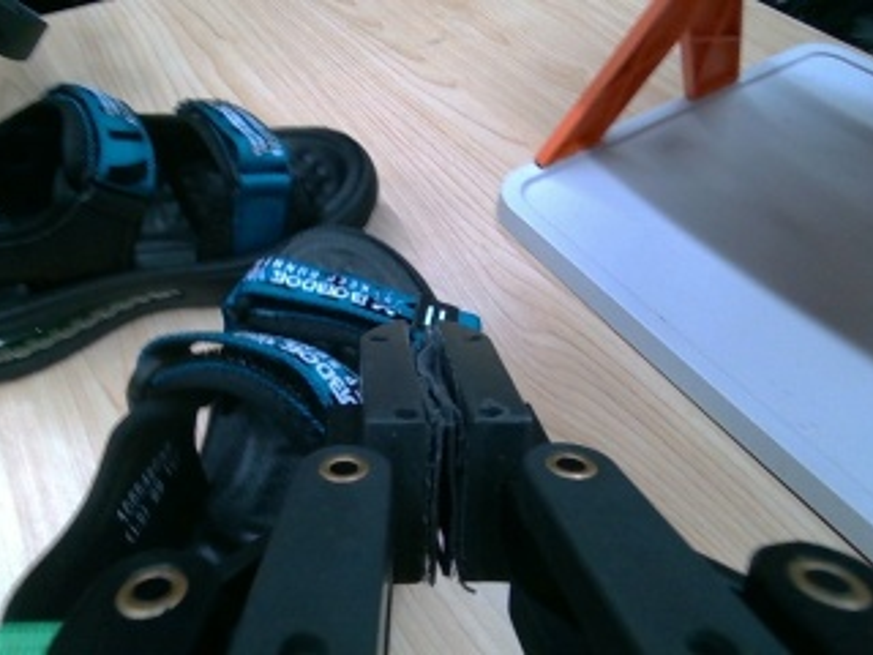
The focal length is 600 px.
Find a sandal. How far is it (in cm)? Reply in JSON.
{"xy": [132, 214], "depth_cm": 19.9}
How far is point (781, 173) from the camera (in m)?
0.285
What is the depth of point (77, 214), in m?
0.188
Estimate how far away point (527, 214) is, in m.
0.265
